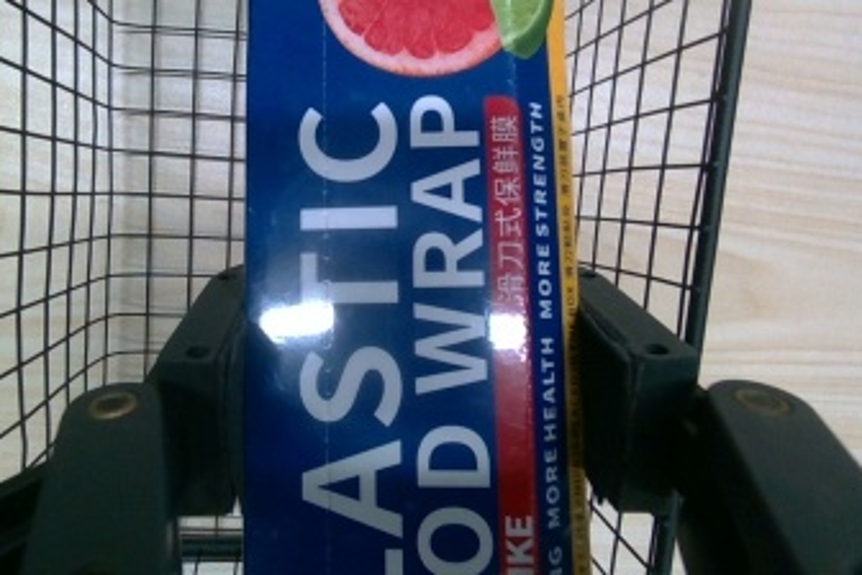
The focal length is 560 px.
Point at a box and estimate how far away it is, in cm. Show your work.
Position in the image: (414, 476)
Endpoints: (247, 266), (573, 266)
Span in pixels = 573 - 247 = 326 px
True span ≈ 4.3 cm
Distance = focal length × true span / span in pixels = 560 × 4.3 / 326 = 7.4 cm
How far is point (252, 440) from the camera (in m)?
0.073
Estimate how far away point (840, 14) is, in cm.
19.2
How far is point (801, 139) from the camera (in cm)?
19.7
